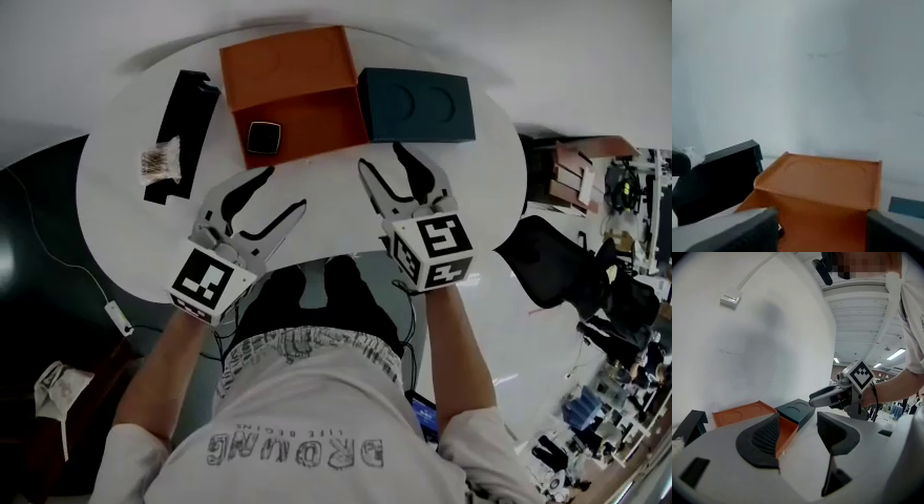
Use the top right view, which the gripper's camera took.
Prompt: Give the 3D distance separating the orange box at (x=820, y=206) and the spot at pixel (x=848, y=250). Measure in m.
Response: approx 0.088 m

Prompt: Report the depth value at the orange box at (x=820, y=206). Measure in m.
Response: 0.299 m from the camera.

Prompt: Work out which of the spot at pixel (x=736, y=236) and the spot at pixel (x=848, y=250) is closer to the camera.
Response: The spot at pixel (x=736, y=236) is nearer.

Prompt: How far does the spot at pixel (x=810, y=189) sit from the spot at pixel (x=832, y=156) in m?
Response: Close to 0.190 m.

Prompt: Give the depth of the spot at pixel (x=775, y=144) relative to the camera. Measure in m.
Response: The camera is 0.648 m from the spot at pixel (x=775, y=144).

Prompt: Depth reading at the spot at pixel (x=810, y=189) in m?
Response: It's 0.323 m away.

Prompt: Quick one: depth of the spot at pixel (x=832, y=156) in m?
Response: Depth: 0.496 m.

